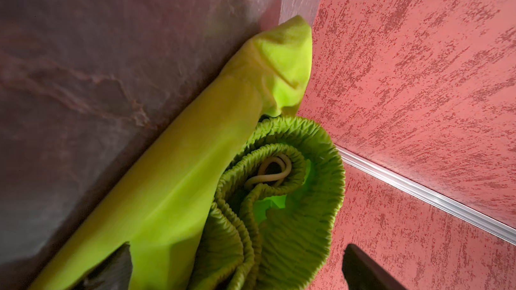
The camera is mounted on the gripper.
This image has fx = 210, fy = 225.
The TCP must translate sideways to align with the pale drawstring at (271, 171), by 1.0 in right.
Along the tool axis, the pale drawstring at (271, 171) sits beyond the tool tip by 2.3 in.
